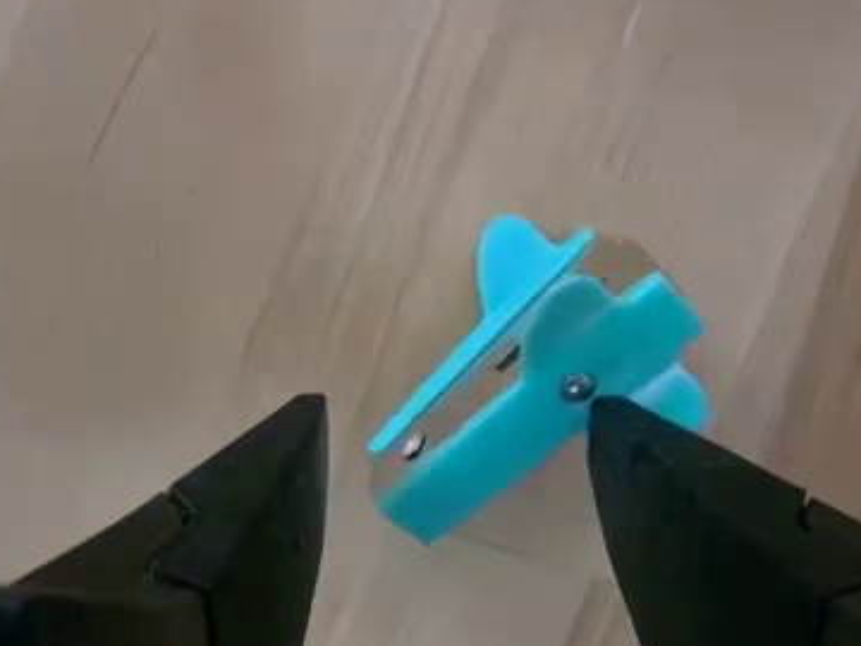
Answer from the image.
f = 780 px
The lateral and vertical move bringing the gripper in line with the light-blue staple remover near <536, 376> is 1cm right and 1cm up.
